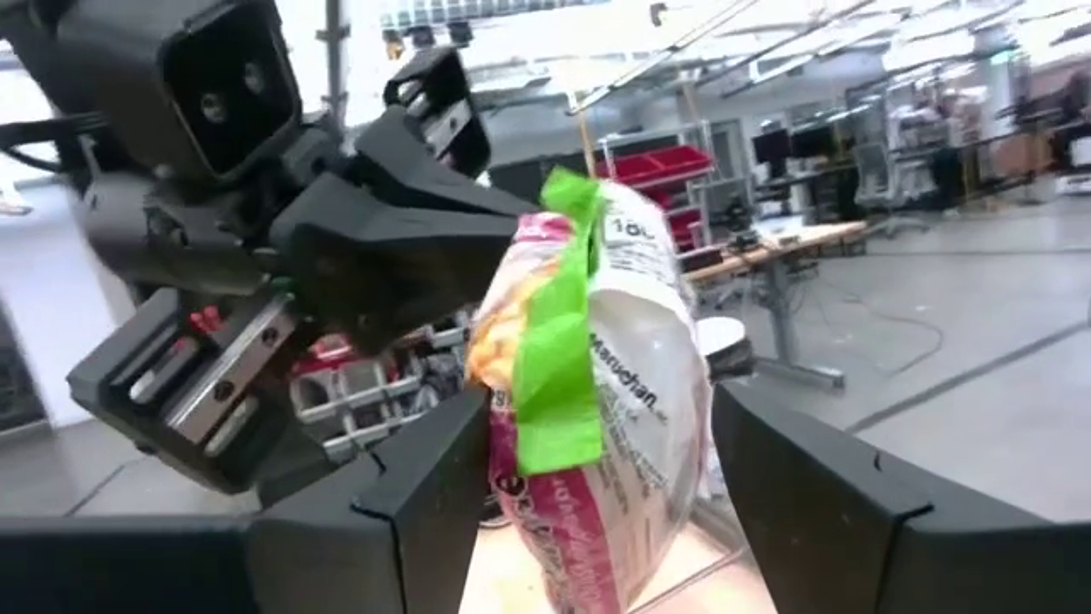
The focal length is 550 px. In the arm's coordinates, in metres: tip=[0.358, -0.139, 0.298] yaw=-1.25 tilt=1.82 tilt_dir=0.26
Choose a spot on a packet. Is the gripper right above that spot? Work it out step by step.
Packet: pixel (595, 384)
Where the gripper would land: (603, 406)
Gap right in the image ~ -0.001 m
Gap up in the image ~ -0.012 m, ignoring height (the point only appears above the landing spot because of the viewpoint)
Image right, in the arm's axes = (cos(yaw), sin(yaw)) = (cos(-1.25), sin(-1.25)) = (0.315, -0.949)
Image up, in the arm's axes = (-sin(yaw), cos(yaw)) = (0.949, 0.315)
Move = gap right * image right + gap up * image up = -0.001 * (0.315, -0.949) + (-0.012) * (0.949, 0.315) = (-0.012, -0.003) m
Goal = tip + move = (0.358, -0.139) + (-0.012, -0.003) = (0.346, -0.142) m
Length of the move = sqrt((-0.012)**2 + (-0.003)**2) = 0.012 m
Lined up (within 0.02 m)? 0.012 < 0.02, so yes
